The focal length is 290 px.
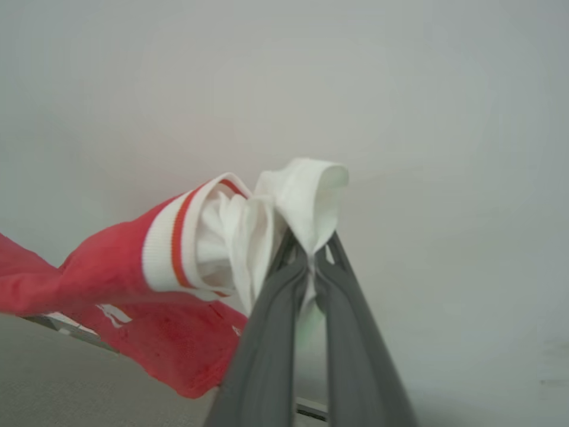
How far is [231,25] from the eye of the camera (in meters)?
0.274

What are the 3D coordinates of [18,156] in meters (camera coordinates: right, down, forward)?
(-0.403, -0.087, 0.455)

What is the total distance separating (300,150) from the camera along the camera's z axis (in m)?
0.319

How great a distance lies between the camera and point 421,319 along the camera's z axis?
15.91 inches

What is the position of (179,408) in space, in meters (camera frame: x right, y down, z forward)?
(-0.135, 0.252, 0.382)

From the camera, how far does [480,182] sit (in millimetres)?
280

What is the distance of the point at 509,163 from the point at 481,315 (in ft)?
0.724

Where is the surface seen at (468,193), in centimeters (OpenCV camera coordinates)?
(19.4, -2.2, 28.9)

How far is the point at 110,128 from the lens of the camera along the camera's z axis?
0.377m

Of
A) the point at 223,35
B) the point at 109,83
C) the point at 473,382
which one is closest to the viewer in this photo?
the point at 223,35

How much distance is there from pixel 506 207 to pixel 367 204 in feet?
0.479

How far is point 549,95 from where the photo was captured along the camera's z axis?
0.225m

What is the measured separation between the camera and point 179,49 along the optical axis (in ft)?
0.984

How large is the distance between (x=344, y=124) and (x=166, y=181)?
0.245 m

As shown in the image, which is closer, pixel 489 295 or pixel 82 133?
pixel 489 295

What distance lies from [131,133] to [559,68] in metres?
0.447

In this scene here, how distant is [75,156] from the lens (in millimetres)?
419

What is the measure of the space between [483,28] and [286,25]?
167 millimetres

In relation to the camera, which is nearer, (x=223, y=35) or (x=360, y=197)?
(x=223, y=35)

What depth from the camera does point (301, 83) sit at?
282 millimetres

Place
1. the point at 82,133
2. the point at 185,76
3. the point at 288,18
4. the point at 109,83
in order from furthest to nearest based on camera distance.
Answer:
1. the point at 82,133
2. the point at 109,83
3. the point at 185,76
4. the point at 288,18

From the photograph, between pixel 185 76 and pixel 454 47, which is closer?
pixel 454 47

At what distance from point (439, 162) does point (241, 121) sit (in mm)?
214
